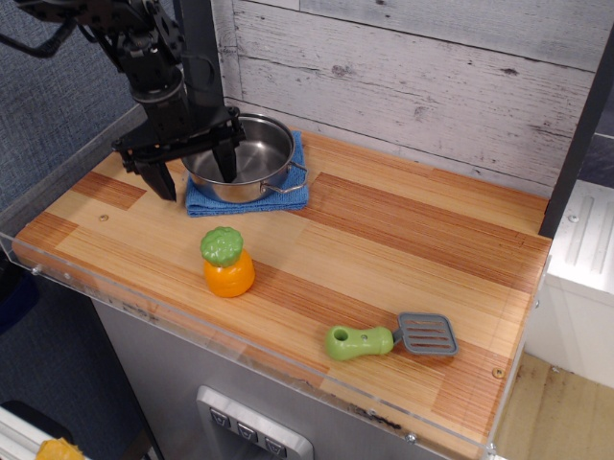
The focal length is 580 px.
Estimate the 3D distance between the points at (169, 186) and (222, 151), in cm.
6.1
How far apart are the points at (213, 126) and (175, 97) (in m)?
0.047
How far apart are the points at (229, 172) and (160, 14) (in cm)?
14.9
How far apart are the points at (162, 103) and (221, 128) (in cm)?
6.3
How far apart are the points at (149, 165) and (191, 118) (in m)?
0.051
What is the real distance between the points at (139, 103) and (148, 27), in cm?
5.2
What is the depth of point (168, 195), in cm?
49.5
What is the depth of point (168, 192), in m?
0.491
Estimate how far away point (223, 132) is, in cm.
46.7
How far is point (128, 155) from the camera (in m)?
0.464
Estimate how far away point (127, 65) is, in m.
0.395
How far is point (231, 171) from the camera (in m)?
0.491
